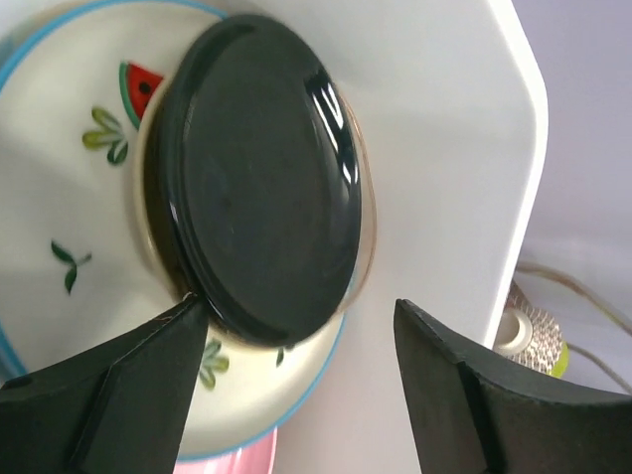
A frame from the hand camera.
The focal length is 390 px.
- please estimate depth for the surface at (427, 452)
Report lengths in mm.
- 103 mm
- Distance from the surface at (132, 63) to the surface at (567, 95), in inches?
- 10.6 in
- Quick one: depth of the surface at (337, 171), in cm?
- 21.5 cm
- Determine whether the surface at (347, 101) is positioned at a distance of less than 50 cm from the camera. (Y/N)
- Y
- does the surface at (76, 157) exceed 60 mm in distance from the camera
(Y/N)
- Y
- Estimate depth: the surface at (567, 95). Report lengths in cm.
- 26.2 cm
